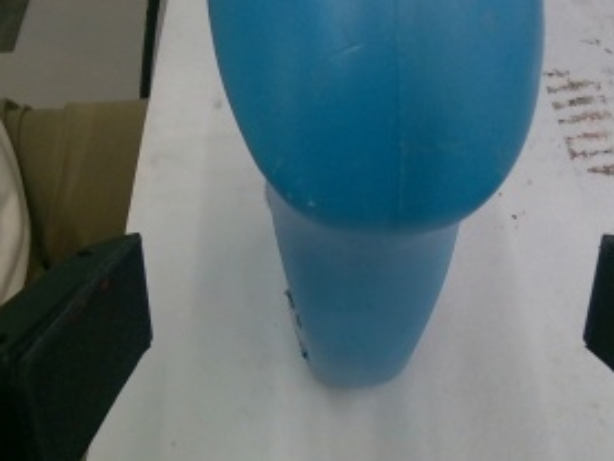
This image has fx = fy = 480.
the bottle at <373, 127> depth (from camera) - 6.3 cm
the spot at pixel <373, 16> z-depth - 5.9 cm
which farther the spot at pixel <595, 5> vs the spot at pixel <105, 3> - The spot at pixel <105, 3>
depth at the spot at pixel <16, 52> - 128.8 cm
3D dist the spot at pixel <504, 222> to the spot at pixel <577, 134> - 7.0 cm
